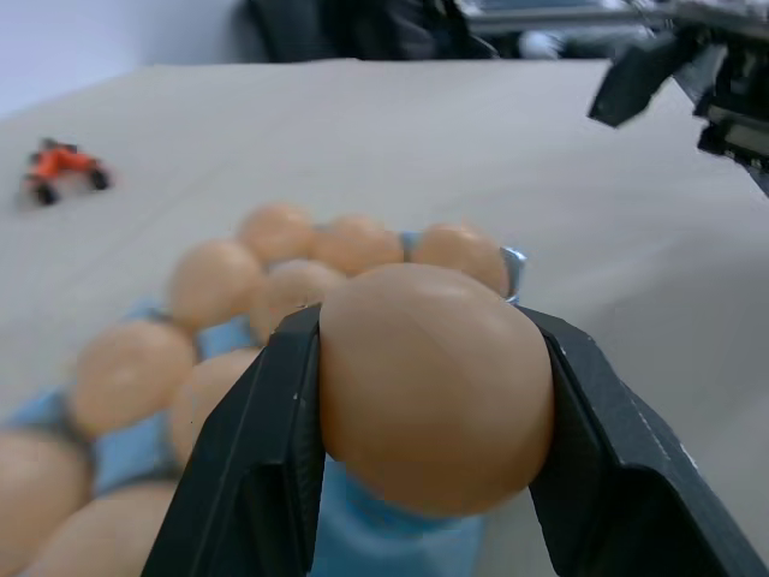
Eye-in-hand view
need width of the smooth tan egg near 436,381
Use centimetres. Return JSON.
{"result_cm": 3.6}
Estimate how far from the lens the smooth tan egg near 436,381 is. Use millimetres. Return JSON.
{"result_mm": 70}
